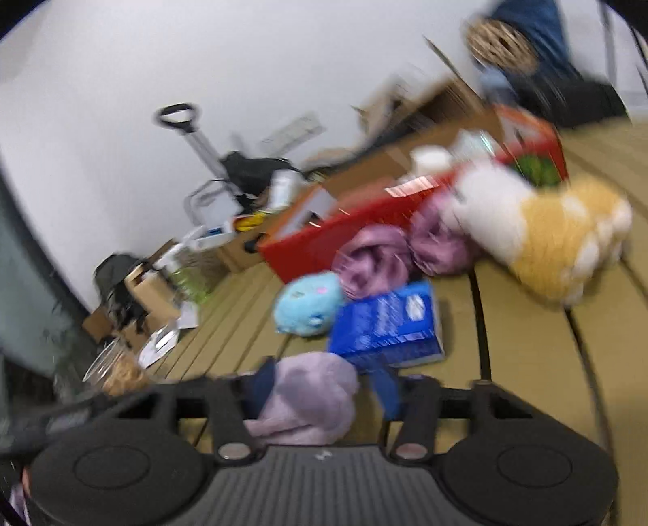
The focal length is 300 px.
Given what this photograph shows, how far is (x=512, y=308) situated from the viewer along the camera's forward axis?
166mm

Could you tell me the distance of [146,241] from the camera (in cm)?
148.5

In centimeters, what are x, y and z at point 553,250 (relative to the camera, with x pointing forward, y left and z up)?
(12.1, -11.7, 2.1)

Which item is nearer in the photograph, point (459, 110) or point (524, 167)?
point (524, 167)

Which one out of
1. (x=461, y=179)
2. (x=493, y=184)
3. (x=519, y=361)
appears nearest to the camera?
(x=519, y=361)

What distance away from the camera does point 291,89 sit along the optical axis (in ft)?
2.839

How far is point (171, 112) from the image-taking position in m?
0.754

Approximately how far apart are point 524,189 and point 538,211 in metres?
0.022

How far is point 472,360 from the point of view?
157 millimetres

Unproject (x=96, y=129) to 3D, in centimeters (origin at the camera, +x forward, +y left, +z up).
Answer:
(108.7, 123.4, 87.6)

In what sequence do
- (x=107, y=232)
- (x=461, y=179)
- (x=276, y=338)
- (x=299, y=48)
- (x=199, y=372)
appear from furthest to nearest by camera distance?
1. (x=107, y=232)
2. (x=299, y=48)
3. (x=199, y=372)
4. (x=276, y=338)
5. (x=461, y=179)

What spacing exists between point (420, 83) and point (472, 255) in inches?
31.73

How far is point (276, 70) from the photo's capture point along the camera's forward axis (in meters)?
0.827

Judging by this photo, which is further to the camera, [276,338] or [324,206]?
[324,206]

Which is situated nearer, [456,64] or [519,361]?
[519,361]

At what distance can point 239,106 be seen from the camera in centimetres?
94.2

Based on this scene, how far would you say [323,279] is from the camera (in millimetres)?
260

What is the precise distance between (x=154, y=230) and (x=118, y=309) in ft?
1.562

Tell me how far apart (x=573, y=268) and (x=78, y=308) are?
2.064m

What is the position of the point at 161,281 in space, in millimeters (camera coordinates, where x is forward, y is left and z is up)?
(585, 355, 24)

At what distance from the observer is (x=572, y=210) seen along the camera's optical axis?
0.117 meters

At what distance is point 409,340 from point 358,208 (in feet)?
0.467

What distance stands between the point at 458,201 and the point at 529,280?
0.232 feet
